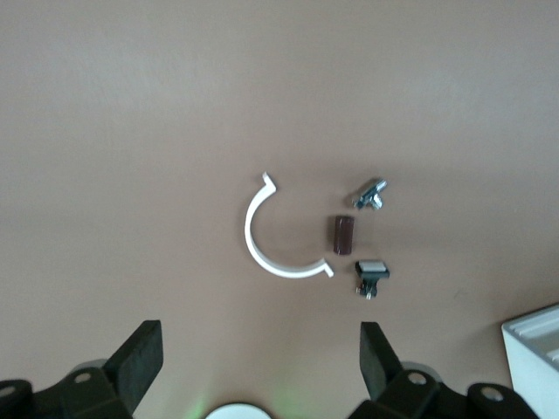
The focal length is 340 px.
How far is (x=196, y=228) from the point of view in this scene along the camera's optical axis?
0.54 meters

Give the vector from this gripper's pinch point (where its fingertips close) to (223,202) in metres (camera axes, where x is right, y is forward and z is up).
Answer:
(-0.083, 0.371, 0.079)

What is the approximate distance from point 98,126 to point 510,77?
2.046ft

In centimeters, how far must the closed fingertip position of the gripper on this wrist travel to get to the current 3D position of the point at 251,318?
45.1

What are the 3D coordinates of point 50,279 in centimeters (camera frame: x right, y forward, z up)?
(-38.1, 55.1, -10.9)

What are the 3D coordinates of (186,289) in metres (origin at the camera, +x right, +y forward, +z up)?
(-0.162, 0.572, -0.129)

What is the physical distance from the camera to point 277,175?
1.737 feet

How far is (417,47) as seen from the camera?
1.613 feet

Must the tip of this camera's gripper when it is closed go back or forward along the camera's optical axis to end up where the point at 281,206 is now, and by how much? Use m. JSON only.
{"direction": "forward", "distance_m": 0.380}

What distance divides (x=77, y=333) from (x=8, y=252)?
0.17m

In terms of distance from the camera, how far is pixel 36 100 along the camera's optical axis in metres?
0.48

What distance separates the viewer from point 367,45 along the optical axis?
0.49m

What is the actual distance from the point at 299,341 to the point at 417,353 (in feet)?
0.76

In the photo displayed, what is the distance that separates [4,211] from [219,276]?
343mm

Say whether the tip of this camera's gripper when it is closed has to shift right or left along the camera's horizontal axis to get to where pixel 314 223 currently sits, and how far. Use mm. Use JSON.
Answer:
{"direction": "right", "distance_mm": 64}

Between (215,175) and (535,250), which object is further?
(535,250)

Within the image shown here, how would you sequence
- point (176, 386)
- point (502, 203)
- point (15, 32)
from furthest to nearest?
1. point (176, 386)
2. point (502, 203)
3. point (15, 32)

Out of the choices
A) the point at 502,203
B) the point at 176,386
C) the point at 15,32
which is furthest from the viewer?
the point at 176,386

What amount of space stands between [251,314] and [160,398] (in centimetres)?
24.6

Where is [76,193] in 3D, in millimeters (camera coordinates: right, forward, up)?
(-316, 516, 31)

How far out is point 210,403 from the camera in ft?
2.10

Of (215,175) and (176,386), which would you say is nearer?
(215,175)

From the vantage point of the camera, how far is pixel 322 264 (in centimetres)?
56.2

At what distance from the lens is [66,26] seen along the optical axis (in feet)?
1.49

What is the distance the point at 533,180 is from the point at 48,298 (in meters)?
0.83

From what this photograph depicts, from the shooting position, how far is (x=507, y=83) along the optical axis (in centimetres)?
51.5
